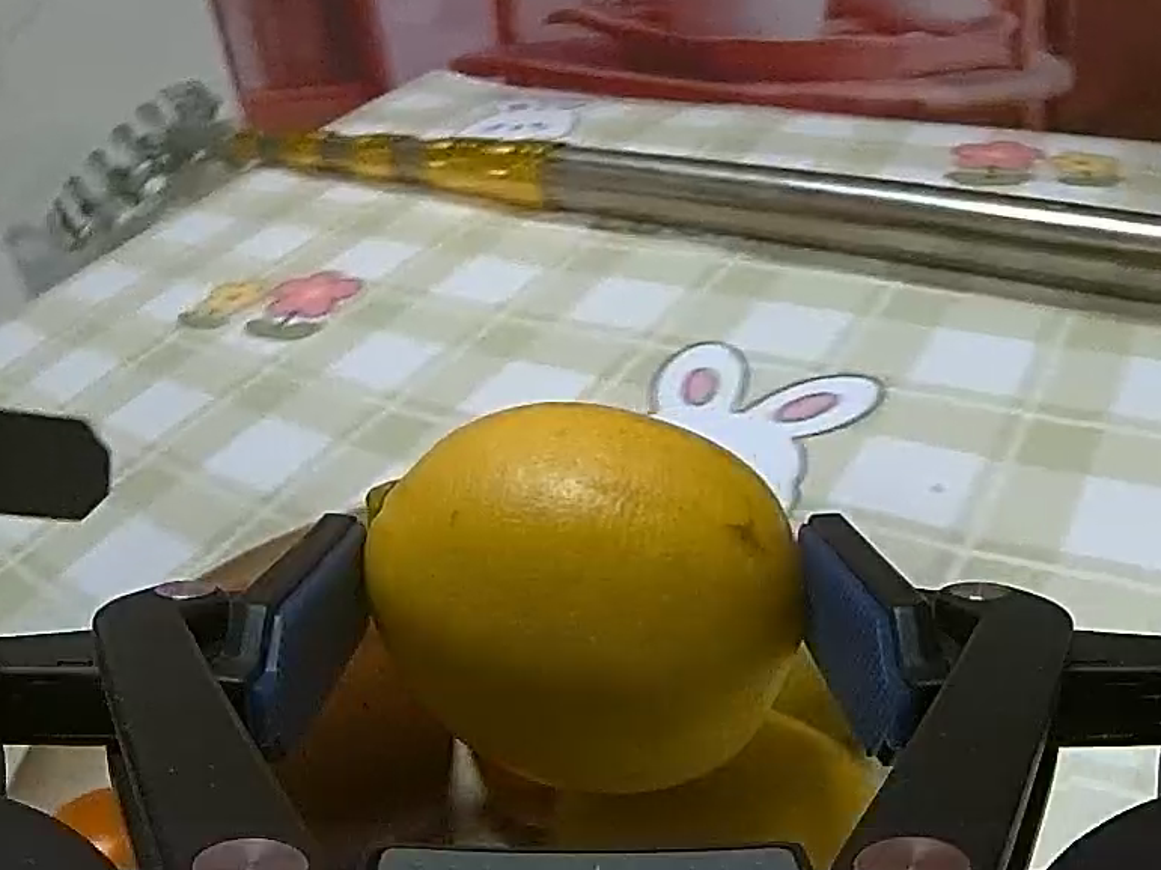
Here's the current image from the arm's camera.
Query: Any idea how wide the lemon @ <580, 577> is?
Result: About 5.1 centimeters, judging by the image.
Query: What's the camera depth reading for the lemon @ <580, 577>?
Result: Roughly 12.1 centimeters.
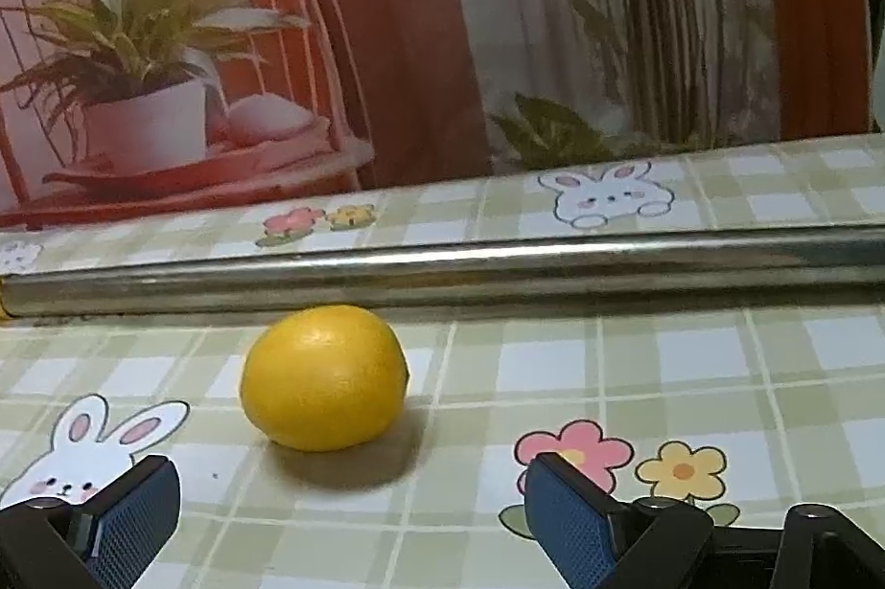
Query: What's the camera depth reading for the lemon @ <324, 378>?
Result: Roughly 24.6 centimeters.
